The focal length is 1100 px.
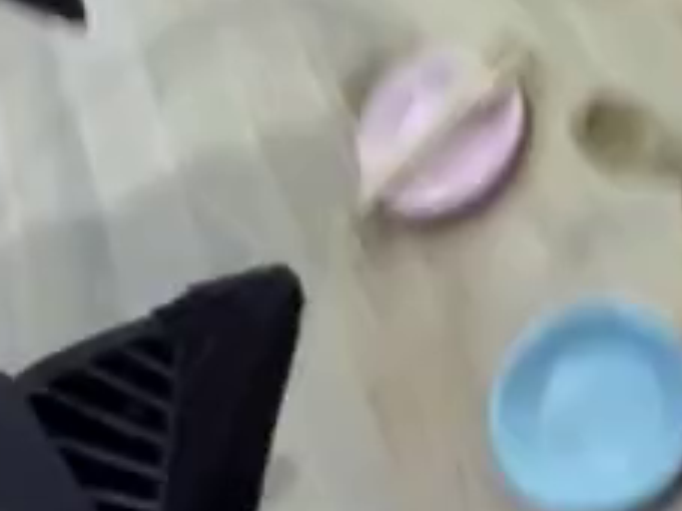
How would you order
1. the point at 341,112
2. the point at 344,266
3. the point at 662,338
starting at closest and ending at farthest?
the point at 662,338
the point at 344,266
the point at 341,112

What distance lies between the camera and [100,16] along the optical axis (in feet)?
2.114

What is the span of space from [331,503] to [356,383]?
1.86 inches

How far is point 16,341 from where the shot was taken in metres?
0.563

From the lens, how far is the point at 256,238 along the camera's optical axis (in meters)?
0.510

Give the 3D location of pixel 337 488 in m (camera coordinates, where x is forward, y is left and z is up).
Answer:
(0.435, 0.000, -0.089)

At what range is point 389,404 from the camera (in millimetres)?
437

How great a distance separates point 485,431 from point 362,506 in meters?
0.055

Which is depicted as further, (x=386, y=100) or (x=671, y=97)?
(x=386, y=100)

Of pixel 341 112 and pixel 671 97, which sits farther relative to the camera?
pixel 341 112

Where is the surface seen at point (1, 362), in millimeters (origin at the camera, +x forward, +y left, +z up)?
(563, 157, -49)

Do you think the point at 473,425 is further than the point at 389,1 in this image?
No

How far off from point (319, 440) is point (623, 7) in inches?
8.66

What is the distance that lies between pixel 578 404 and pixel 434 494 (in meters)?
0.064

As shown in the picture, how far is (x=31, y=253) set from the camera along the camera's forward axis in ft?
1.915

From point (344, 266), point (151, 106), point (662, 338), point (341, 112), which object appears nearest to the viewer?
point (662, 338)

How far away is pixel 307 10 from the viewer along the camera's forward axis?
0.558m

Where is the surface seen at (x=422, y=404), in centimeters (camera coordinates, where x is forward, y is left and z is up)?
(42.9, -3.2, -5.7)

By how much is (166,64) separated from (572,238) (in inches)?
10.48

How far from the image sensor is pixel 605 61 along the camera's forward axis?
0.449 m

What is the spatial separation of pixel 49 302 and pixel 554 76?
267mm

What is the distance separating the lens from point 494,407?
1.308 ft

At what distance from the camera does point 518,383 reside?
0.401m
